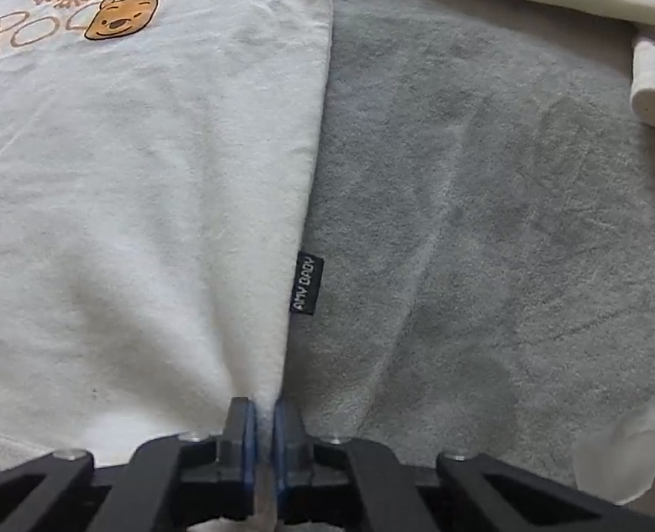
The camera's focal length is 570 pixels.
1. Would the surface at [220, 423] be farther from the viewpoint than the small black side label at [307, 285]?
No
2. Judging by depth only, is the surface at [122, 226] nearer to the viewer than the surface at [579, 415]?
No
3. between the surface at [635, 391] and the surface at [142, 155] which is further from camera
The surface at [142, 155]
4. how far apart the surface at [635, 391] and the small black side label at [307, 285]
Round it.
12 cm
5. How far is the surface at [579, 415] from the surface at [122, 226]? Round it.
19 cm
6. Depth of the surface at [483, 74] from the viewer? Round it.
27 cm
7. Calculate the distance from the surface at [142, 155] to the surface at [220, 423]. Round it.
14 cm
